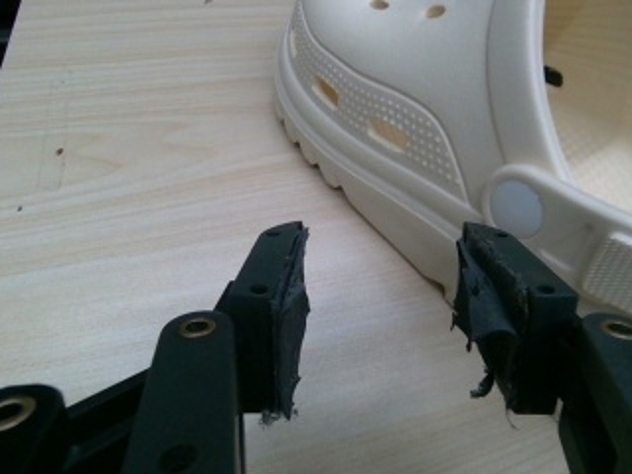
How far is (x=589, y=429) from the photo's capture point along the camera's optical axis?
64 mm

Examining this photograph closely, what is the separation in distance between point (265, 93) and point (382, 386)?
0.518ft

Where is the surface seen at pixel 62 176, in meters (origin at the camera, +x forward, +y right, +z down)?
(0.190, -0.108, -0.026)

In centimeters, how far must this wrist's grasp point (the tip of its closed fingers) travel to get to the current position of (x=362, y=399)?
5.1

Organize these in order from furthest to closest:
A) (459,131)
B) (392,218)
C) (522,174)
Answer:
(392,218)
(459,131)
(522,174)

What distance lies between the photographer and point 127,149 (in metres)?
0.20

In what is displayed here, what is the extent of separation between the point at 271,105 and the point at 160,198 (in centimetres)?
7.5

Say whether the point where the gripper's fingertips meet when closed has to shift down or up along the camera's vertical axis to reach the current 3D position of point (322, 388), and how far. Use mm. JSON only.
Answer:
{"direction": "down", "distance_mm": 41}

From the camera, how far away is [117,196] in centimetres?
18.4

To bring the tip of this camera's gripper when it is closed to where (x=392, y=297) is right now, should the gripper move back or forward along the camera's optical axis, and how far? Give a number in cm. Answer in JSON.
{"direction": "forward", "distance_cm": 4.6}

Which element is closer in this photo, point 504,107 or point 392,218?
point 504,107

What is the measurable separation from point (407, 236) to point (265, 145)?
0.08 metres

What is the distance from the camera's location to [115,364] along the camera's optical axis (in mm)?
143

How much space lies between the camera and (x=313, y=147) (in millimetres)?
183

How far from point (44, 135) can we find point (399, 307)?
17.8cm

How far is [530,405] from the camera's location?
7.6 cm

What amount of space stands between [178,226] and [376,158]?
0.08 meters

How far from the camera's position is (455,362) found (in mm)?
144

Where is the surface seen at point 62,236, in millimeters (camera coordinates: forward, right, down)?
(172, -98, 0)

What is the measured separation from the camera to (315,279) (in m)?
0.16

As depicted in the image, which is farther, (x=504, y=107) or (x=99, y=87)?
(x=99, y=87)

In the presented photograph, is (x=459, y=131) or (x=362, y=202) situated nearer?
(x=459, y=131)

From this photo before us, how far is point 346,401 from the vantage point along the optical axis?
0.447 feet

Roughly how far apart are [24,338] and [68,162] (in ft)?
0.27

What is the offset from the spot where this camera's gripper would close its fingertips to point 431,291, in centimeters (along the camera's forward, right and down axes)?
(4.7, 2.6, 1.3)

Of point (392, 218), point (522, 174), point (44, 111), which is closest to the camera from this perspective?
point (522, 174)

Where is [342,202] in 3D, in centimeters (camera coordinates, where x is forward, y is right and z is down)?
(18.4, 1.2, -1.5)
